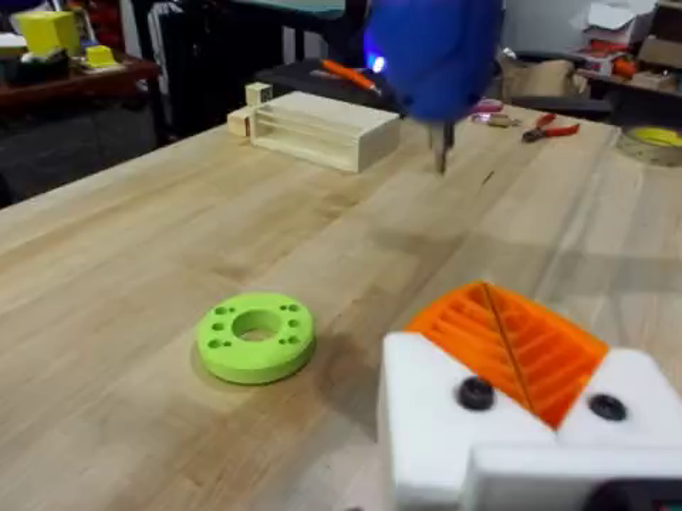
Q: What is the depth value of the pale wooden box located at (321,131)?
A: Approximately 70.0 cm.
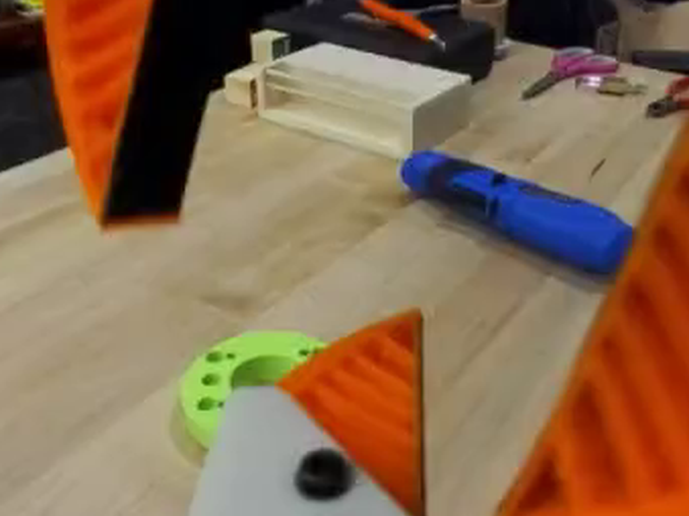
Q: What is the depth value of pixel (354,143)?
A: Approximately 71.0 cm.
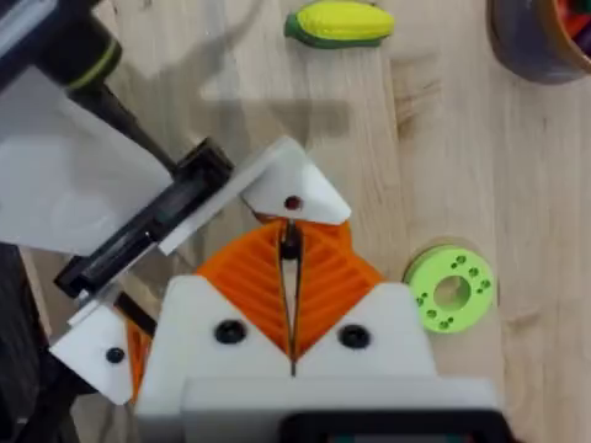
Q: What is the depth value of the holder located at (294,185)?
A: Approximately 23.1 cm.
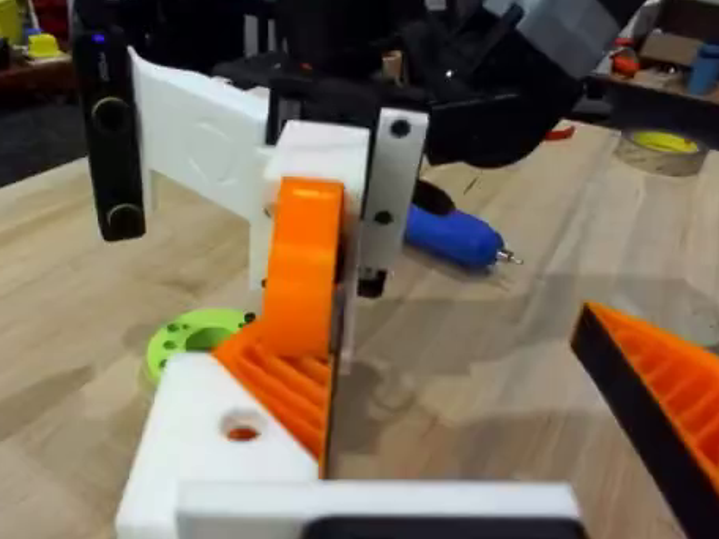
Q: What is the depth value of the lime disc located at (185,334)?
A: Approximately 39.7 cm.
